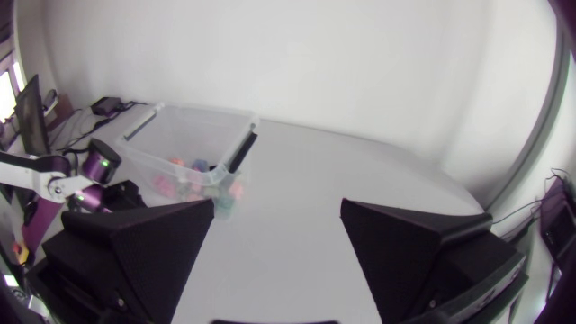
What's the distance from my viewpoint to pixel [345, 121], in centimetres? About 63.6 cm
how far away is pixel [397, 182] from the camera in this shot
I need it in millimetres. About 493 mm
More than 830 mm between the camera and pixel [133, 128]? No
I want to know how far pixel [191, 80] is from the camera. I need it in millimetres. About 701 mm
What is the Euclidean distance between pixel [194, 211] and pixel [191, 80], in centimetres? About 74.5 cm
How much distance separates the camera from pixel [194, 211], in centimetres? About 8.9 cm
